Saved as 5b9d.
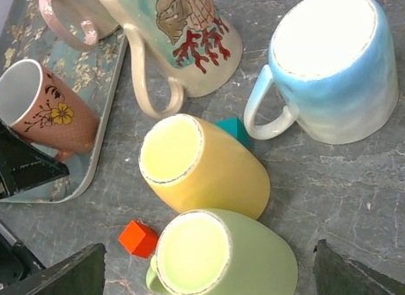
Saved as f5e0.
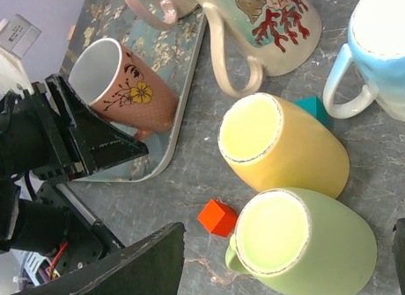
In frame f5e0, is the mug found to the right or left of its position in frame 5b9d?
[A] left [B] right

[B]

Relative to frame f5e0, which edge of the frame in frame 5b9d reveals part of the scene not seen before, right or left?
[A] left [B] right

[B]

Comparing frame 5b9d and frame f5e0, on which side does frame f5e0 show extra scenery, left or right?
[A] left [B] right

[A]

